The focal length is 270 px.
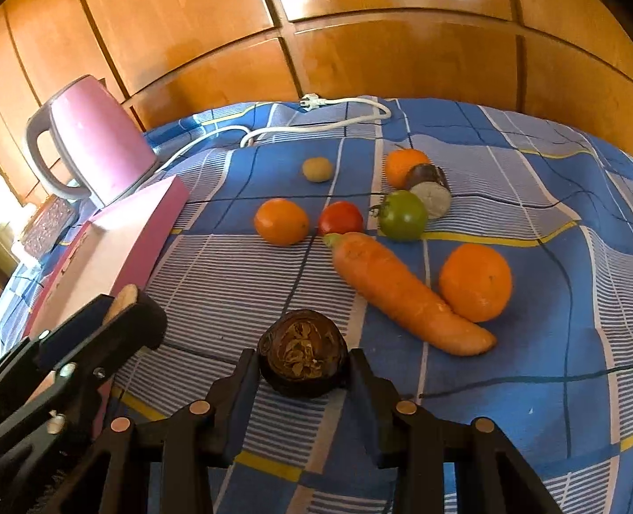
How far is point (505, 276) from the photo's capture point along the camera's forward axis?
11.2 centimetres

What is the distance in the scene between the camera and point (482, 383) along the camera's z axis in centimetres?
10.0

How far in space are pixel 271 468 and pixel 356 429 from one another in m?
0.043

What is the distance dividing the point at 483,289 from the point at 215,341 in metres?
0.150

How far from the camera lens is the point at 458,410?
3.72 inches

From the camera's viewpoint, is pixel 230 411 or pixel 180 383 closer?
pixel 230 411

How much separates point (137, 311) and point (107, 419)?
10.7cm

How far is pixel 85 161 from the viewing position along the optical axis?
293 mm

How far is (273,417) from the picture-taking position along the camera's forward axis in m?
0.112

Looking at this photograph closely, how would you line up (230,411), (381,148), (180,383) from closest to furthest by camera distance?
1. (230,411)
2. (180,383)
3. (381,148)

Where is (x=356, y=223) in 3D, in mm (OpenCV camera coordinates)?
(26, -22, 175)

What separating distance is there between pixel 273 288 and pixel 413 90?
0.406 meters

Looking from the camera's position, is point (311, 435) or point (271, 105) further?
point (271, 105)

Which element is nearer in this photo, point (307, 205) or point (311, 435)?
point (311, 435)

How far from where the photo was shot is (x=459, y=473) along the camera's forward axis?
2.14 inches

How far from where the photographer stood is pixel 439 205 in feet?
0.573

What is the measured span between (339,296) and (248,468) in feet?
0.350

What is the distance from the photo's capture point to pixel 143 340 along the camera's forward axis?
3.87 inches

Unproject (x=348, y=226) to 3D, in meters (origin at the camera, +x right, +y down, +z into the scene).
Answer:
(0.021, -0.020, 0.174)

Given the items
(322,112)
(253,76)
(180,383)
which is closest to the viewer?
(180,383)

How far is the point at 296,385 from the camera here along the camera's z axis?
10.2 cm

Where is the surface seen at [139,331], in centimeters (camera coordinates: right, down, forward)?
(-7.7, 3.1, 9.6)

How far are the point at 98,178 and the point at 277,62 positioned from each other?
35.1cm
